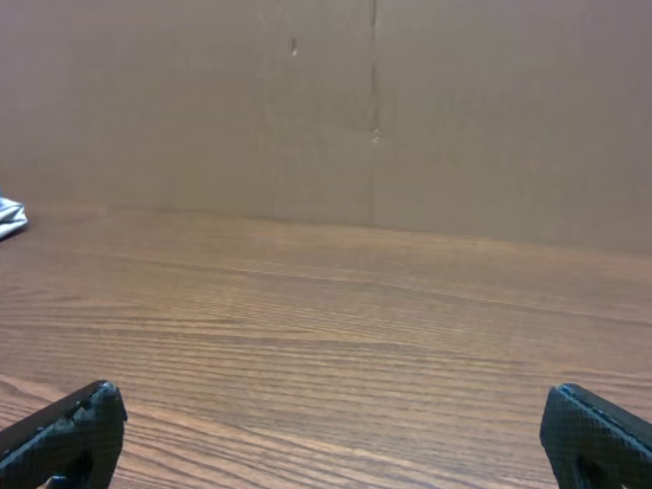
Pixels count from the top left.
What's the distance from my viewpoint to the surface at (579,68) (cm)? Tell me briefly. In camera coordinates, the surface at (579,68) has a depth of 48.8 cm.
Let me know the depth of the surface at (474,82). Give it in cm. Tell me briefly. The surface at (474,82) sits 52.2 cm from the camera.
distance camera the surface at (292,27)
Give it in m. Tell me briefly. The surface at (292,27) appears at a camera distance of 0.546 m.
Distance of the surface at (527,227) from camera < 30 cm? no
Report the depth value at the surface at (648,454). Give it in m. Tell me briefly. In this image, the depth of the surface at (648,454) is roughly 0.065 m.
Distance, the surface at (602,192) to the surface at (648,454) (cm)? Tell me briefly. As the crow flies, the surface at (602,192) to the surface at (648,454) is 56.3 cm.
